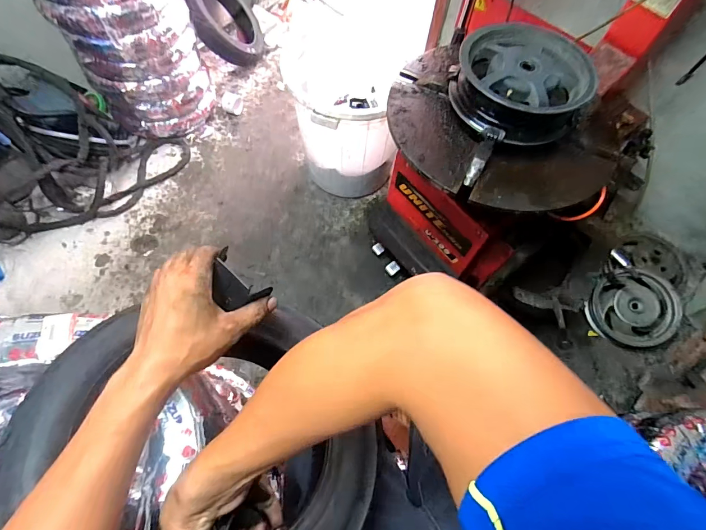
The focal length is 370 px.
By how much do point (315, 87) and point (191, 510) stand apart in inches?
56.11

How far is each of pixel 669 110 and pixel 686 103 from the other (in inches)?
2.40

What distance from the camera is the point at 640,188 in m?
1.180

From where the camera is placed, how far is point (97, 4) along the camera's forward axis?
1119 mm

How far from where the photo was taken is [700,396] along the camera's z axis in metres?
0.995

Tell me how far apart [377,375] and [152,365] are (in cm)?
22.0

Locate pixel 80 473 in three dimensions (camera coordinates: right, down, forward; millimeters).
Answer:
(-207, 158, 281)

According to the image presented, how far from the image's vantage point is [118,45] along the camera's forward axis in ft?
4.001

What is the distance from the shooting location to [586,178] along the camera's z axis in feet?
2.556

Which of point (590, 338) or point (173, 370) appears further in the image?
point (590, 338)

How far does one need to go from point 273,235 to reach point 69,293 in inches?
28.76

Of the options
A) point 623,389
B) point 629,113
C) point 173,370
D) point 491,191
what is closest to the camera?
point 173,370

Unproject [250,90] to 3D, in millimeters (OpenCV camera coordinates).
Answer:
(-484, -826, 1750)

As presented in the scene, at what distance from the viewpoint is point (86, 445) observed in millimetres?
295

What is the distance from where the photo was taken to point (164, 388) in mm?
328

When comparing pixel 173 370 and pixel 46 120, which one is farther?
pixel 46 120

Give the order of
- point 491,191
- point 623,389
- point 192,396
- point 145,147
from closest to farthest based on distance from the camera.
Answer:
point 192,396 < point 491,191 < point 623,389 < point 145,147

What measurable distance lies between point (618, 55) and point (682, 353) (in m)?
0.954

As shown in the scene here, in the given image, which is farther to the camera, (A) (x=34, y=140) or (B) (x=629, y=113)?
(A) (x=34, y=140)

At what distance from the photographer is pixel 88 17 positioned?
45.11 inches

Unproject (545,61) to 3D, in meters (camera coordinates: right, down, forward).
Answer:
(0.390, -0.411, 0.748)

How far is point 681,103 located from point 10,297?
246.1cm

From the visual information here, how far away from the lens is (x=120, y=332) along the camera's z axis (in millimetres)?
426
